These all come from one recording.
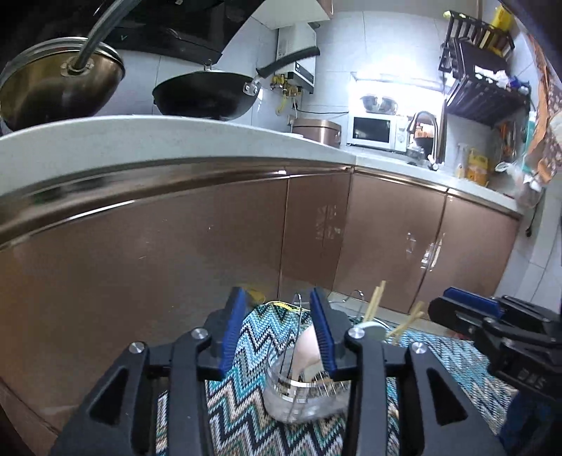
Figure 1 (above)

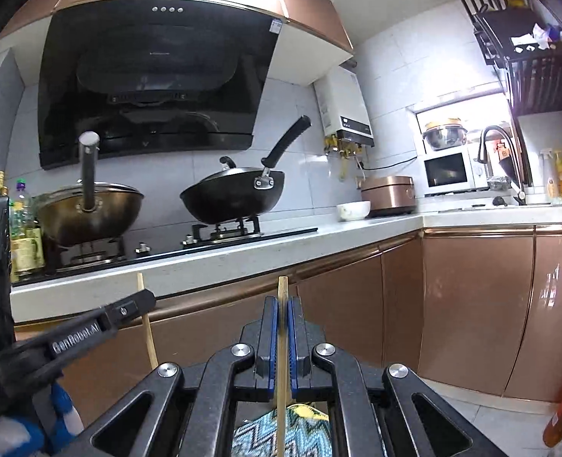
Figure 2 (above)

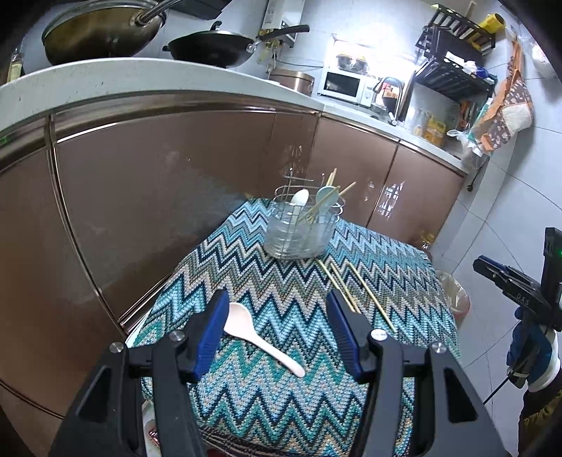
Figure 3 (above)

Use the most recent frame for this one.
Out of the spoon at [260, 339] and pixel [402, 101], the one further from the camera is pixel [402, 101].
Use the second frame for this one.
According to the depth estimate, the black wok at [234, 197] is 58.4 cm from the camera.
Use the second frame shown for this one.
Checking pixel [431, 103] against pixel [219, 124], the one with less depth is pixel [219, 124].
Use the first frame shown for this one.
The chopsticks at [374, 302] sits 23.0 cm from the camera.
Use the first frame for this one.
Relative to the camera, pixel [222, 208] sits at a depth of 28.3 cm.
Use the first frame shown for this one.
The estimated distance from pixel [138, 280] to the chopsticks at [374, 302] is 26.8 cm.
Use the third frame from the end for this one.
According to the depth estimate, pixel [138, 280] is 19.2 cm from the camera.
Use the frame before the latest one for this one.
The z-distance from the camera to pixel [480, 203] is 91.1 cm.
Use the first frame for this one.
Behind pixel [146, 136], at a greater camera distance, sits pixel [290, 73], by 86.4 cm.
